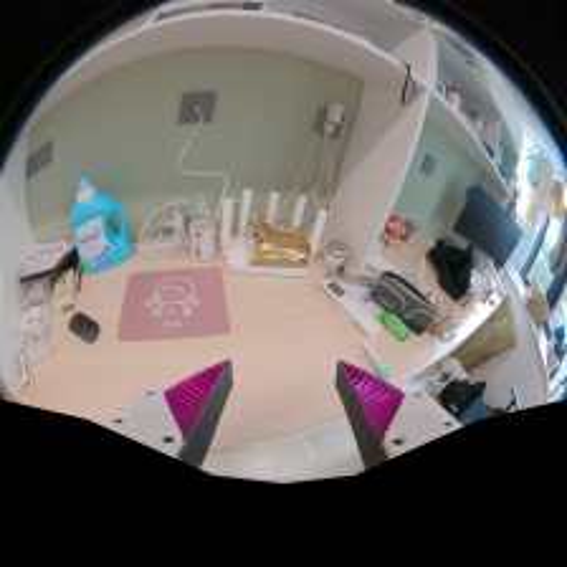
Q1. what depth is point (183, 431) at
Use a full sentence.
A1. Seen from the camera, point (183, 431) lies at a depth of 72 mm.

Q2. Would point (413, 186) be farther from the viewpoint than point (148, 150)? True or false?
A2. True

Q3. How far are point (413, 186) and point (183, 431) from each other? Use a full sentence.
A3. Going straight from point (413, 186) to point (183, 431) covers 1069 mm.

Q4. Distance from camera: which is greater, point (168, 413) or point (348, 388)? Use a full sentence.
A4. In terms of distance to the camera, between point (168, 413) and point (348, 388) the larger belongs to point (348, 388).

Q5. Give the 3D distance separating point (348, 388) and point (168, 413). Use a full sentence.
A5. Point (348, 388) and point (168, 413) are 101 mm apart.

